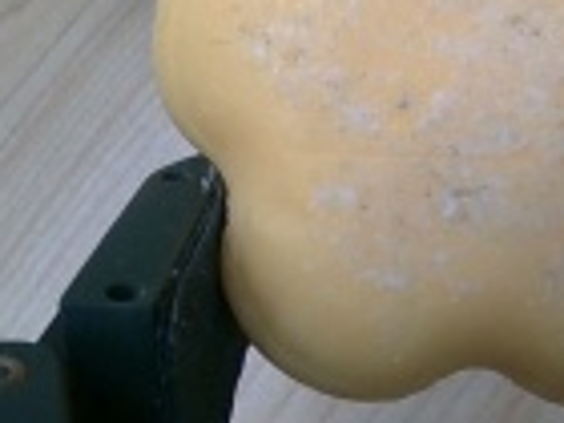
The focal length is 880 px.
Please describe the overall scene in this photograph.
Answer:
A large yellow-orange object with a smooth, scalloped edge and whitish patches on its face fills much of the right side of the view. A dark gripper finger with small round holes touches its left edge. Behind them is a pale surface with a wood-grain pattern.
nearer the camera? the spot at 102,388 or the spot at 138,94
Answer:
the spot at 102,388
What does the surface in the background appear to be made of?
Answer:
Pale wood or wood-effect material.
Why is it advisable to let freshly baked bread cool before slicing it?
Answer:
Cooling allows the crumb to set, so the bread slices cleanly rather than becoming gummy.
